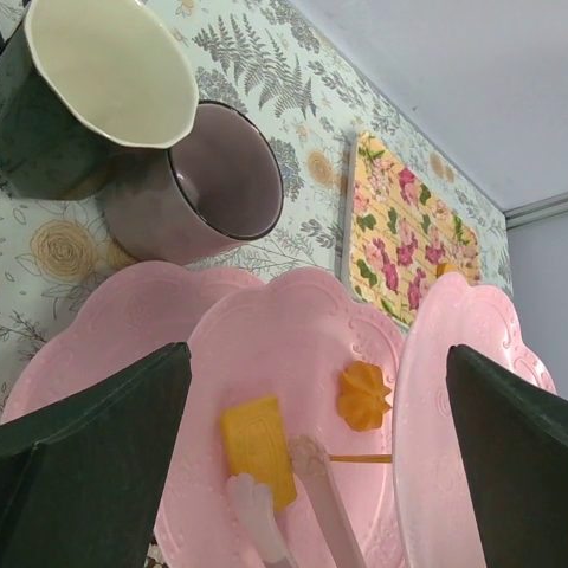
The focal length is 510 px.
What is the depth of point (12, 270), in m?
0.282
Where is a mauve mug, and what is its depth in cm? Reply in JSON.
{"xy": [214, 182], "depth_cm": 36.6}
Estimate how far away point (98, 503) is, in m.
0.089
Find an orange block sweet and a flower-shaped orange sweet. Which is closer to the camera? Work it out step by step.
Orange block sweet: pixel (256, 437), depth ~ 24.5 cm
Flower-shaped orange sweet: pixel (363, 394), depth ~ 30.2 cm
Compare the depths: 24.5 < 30.2
Closer: orange block sweet
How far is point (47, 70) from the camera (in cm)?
26.6
